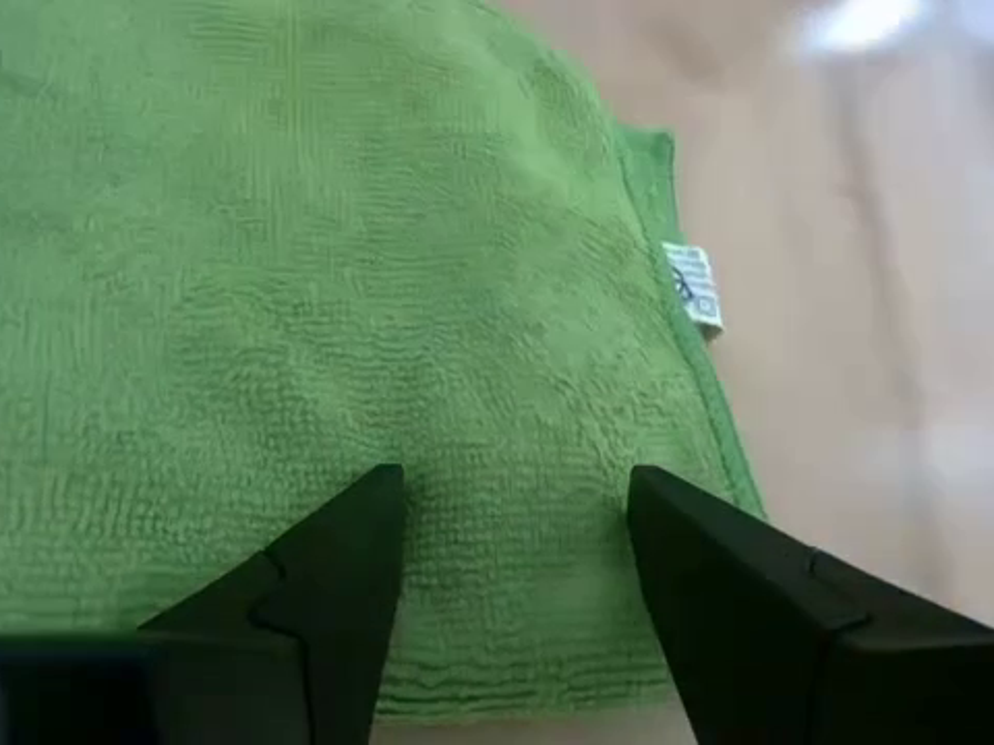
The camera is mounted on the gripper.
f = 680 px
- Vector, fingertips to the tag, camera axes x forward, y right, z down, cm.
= (3.9, 4.0, -4.3)
